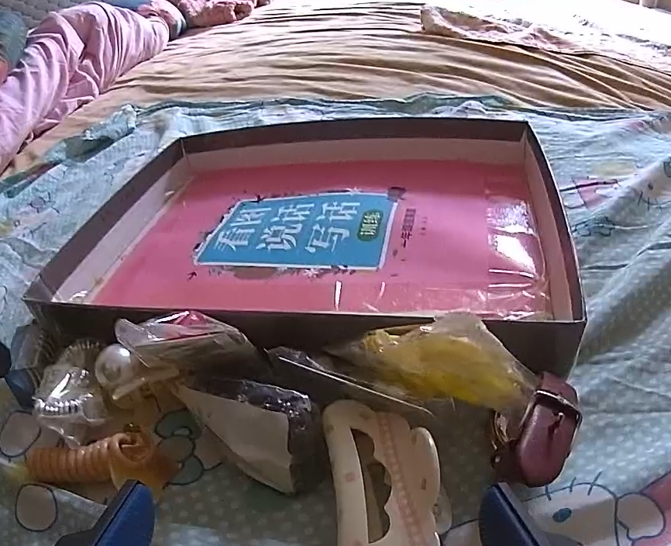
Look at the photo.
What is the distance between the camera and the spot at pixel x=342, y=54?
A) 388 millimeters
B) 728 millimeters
B) 728 millimeters
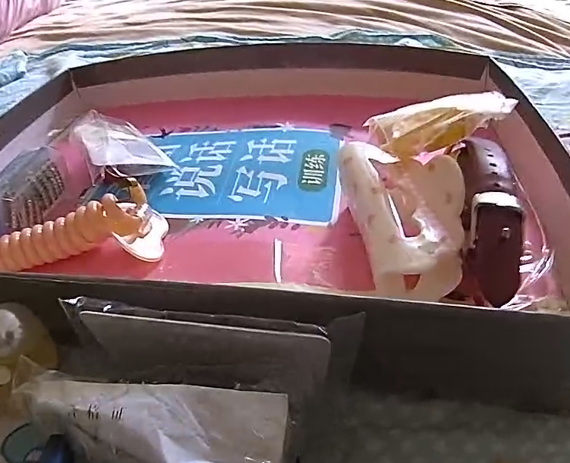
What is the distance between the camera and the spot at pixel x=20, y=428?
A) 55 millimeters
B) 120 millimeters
B) 120 millimeters
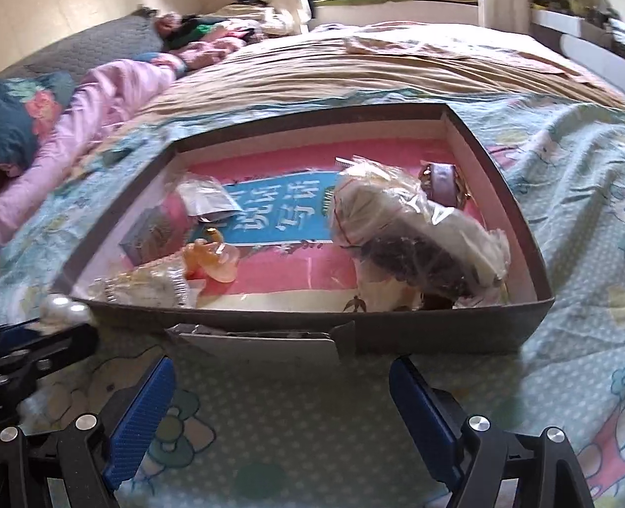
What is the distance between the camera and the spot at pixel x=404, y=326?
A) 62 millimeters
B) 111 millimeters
B) 111 millimeters
